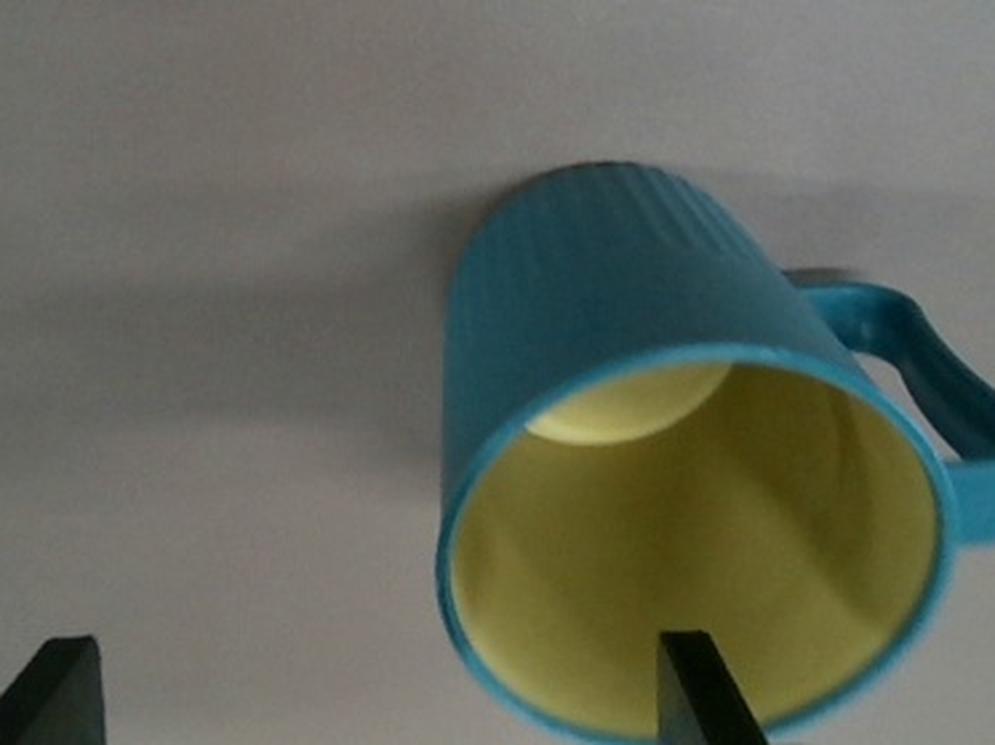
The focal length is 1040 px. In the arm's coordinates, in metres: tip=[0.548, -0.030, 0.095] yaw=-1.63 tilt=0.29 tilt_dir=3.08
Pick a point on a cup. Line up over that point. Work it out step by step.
Cup: pixel (657, 441)
Spot straight below the gripper: (400, 375)
Gap right in the picture ≈ 0.063 m
Gap up in the picture ≈ -0.016 m
Picture right, in the arm's axes = (cos(yaw), sin(yaw)) = (cos(-1.63), sin(-1.63)) = (-0.059, -0.998)
Picture up, in the arm's axes = (-sin(yaw), cos(yaw)) = (0.998, -0.059)
Move = gap right × picture right + gap up × picture up = 0.063 × (-0.059, -0.998) + (-0.016) × (0.998, -0.059) = (-0.020, -0.062) m
New position = tip + move = (0.548, -0.030) + (-0.020, -0.062) = (0.528, -0.092) m
Distance to move = √((-0.020)² + (-0.062)²) = 0.065 m
Already lined up (within 0.02 m)? 0.065 ≥ 0.02, so no
